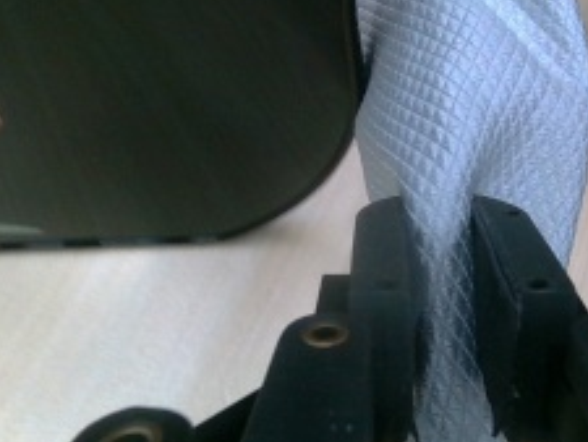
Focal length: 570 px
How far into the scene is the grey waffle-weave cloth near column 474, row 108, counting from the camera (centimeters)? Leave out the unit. 9.5
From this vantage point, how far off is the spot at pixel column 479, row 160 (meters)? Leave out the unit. 0.096
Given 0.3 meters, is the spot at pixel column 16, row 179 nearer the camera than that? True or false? true
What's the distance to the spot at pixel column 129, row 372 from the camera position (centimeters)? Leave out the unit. 20.5
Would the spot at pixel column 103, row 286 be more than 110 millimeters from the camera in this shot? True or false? true
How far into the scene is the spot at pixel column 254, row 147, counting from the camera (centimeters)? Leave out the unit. 16.3
